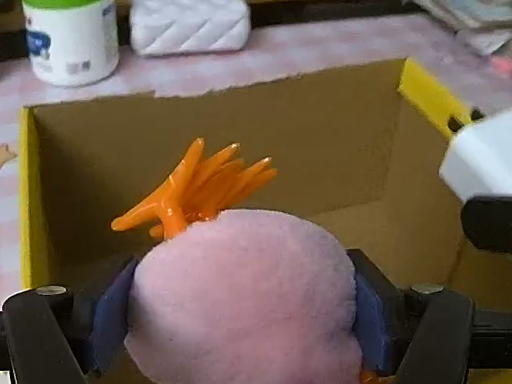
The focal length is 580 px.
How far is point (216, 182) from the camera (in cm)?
15.0
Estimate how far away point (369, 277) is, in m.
0.122
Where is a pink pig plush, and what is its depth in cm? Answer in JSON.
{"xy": [242, 307], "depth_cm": 11.4}
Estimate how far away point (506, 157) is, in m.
0.174
